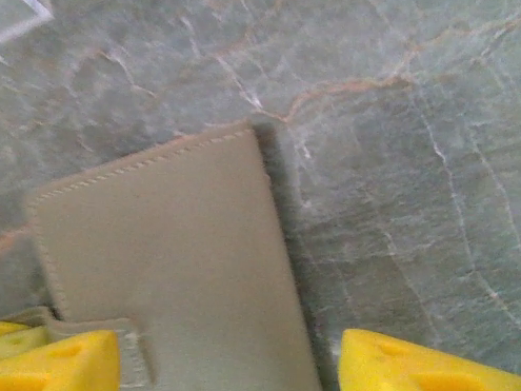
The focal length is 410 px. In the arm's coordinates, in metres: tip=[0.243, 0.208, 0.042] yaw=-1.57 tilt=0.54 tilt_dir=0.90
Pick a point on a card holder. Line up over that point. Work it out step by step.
Card holder: at (171, 261)
Spot straight below the gripper: (253, 323)
Gap right in the image ≈ -0.023 m
Gap up in the image ≈ 0.014 m
Image right, in the arm's axes = (cos(yaw), sin(yaw)) = (cos(-1.57), sin(-1.57)) = (0.001, -1.000)
Image up, in the arm's axes = (-sin(yaw), cos(yaw)) = (1.000, 0.001)
Move = gap right × image right + gap up × image up = -0.023 × (0.001, -1.000) + 0.014 × (1.000, 0.001) = (0.014, 0.023) m
Goal = tip + move = (0.243, 0.208) + (0.014, 0.023) = (0.257, 0.231) m
Length of the move = √(0.014² + 0.023²) = 0.027 m
Lined up already (within 0.02 m)? 0.027 ≥ 0.02, so no
